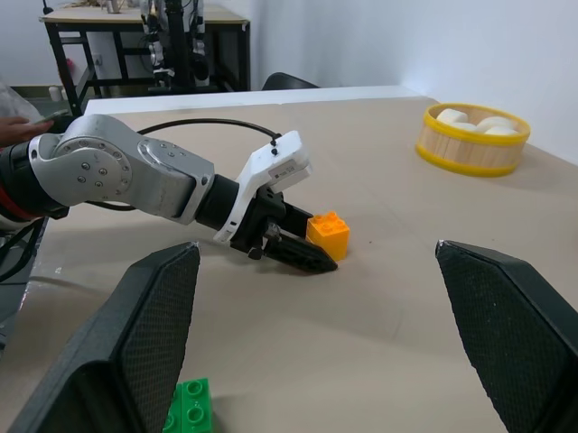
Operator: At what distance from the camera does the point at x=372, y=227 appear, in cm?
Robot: 40.5 cm
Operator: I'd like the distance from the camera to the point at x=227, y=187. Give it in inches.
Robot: 12.2 in
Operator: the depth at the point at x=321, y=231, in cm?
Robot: 33.5 cm
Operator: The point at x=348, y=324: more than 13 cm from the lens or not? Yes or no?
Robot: Yes
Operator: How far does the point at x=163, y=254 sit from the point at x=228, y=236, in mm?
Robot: 231 mm
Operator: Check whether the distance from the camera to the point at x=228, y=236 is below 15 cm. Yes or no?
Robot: No
